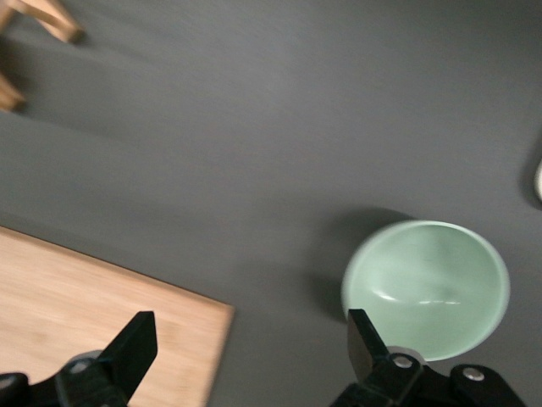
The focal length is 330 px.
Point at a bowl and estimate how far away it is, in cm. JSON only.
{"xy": [429, 281], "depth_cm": 32.6}
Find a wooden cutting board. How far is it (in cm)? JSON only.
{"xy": [66, 301], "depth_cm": 38.1}
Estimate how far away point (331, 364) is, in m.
0.374
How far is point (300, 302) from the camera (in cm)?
36.1
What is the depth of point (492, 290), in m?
0.286
